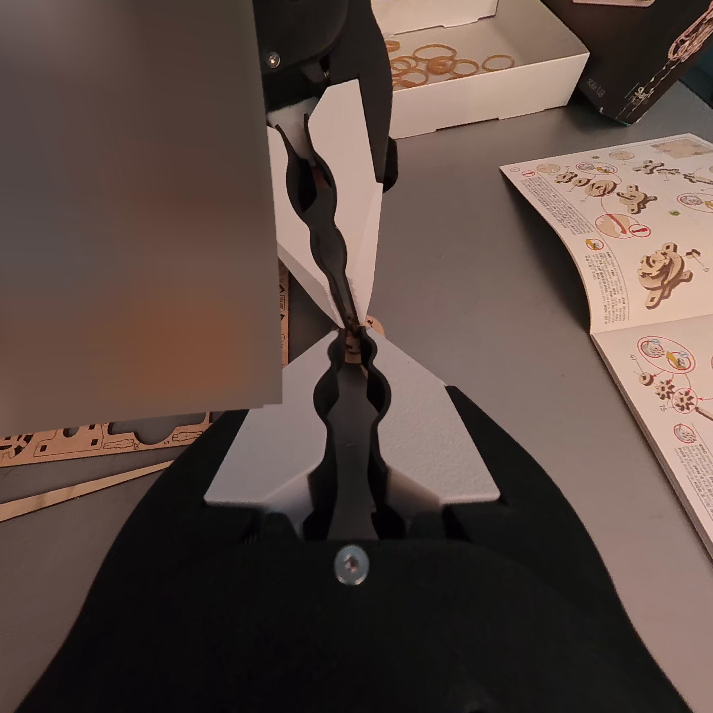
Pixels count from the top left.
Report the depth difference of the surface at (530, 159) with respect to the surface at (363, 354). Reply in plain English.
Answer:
The depth of the surface at (530, 159) exceeds that of the surface at (363, 354) by 102 mm.
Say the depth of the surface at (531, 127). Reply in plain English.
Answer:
The distance from the camera to the surface at (531, 127) comes out to 243 mm.
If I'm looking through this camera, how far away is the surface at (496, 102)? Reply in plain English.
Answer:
Measured from the camera, the surface at (496, 102) is 239 mm away.
